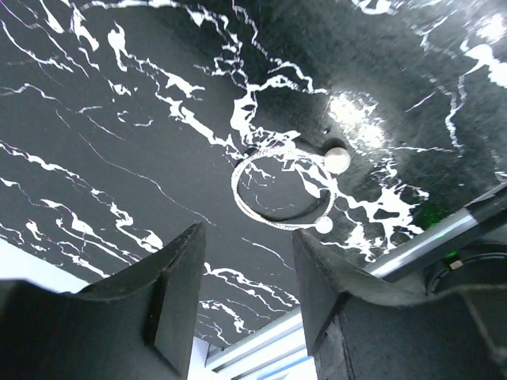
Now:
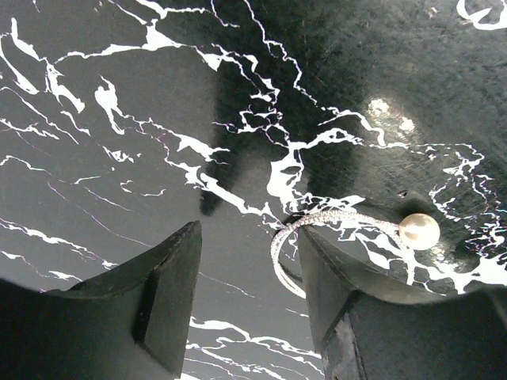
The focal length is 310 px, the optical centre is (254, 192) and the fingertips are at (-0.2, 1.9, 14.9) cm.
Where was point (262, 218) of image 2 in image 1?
[225, 148]
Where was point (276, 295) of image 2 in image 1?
[235, 223]
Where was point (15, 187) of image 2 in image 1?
[26, 113]
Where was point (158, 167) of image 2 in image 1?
[150, 100]
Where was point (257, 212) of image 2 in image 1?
[222, 143]
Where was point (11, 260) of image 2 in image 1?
[7, 188]
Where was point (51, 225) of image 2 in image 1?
[51, 151]
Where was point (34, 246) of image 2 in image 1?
[31, 173]
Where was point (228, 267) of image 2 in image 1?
[196, 194]
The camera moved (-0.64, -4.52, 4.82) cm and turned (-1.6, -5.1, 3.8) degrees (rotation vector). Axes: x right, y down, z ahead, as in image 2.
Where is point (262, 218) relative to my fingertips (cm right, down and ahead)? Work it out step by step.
In image 1: (225, 148)
Lens distortion: small
Without the rotation = (225, 148) rotated by (1.6, 5.1, -3.8) degrees = (249, 140)
Shift in y = 140 - 218 = -78 px
Pixels from centre = 140 - 192 = -52 px
Depth = (focal length * move down - pixels from centre * move ahead) / shift = (310 * (-4.52) - (-52) * 4.82) / (-78) = (-1401.2 - (-250.64)) / (-78) = -1150.56 / (-78) = 14.8 cm
Right of the camera = (x - centre x) * depth / focal length = (262 - 254) * 14.8 / 310 = 0.4 cm
Down from the camera = (y - centre y) * depth / focal length = (218 - 192) * 14.8 / 310 = 1.2 cm
Offset = (right, down, depth) - fingertips = (0.4, 1.2, 14.8) - (-0.2, 1.9, 14.9) = (0.6, -0.7, -0.1) cm
Is that point where the fingertips would close? yes
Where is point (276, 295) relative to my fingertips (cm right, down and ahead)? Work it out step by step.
In image 1: (235, 223)
Lens distortion: small
Without the rotation = (235, 223) rotated by (1.6, 5.1, -3.8) degrees = (264, 215)
Shift in y = 215 - 295 = -80 px
Pixels from centre = 215 - 192 = 23 px
Depth = (focal length * move down - pixels from centre * move ahead) / shift = (310 * (-4.52) - 23 * 4.82) / (-80) = (-1401.2 - 110.86) / (-80) = -1512.06 / (-80) = 18.9 cm
Right of the camera = (x - centre x) * depth / focal length = (276 - 254) * 18.9 / 310 = 1.3 cm
Down from the camera = (y - centre y) * depth / focal length = (295 - 192) * 18.9 / 310 = 6.3 cm
Offset = (right, down, depth) - fingertips = (1.3, 6.3, 18.9) - (-0.2, 1.9, 14.9) = (1.5, 4.4, 4.0) cm
Is that point where the fingertips would close? no
